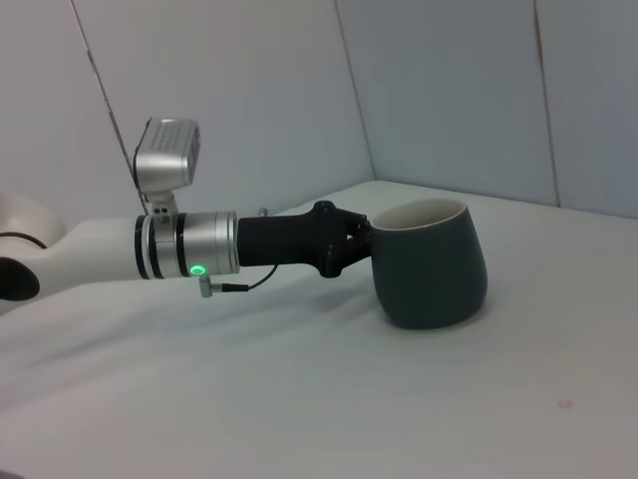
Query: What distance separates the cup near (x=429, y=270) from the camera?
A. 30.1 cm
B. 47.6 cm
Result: B
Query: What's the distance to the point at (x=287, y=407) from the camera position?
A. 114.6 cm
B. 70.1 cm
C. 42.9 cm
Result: C
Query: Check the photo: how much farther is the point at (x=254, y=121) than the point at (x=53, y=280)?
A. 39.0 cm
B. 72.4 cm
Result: A
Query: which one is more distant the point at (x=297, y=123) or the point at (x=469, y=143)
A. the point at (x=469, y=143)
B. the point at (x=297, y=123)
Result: B
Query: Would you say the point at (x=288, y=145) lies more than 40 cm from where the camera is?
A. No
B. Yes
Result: B
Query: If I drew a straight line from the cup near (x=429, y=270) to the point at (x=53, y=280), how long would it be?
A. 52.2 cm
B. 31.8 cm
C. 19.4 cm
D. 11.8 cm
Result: B
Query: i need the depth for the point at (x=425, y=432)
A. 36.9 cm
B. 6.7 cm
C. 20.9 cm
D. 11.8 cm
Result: A
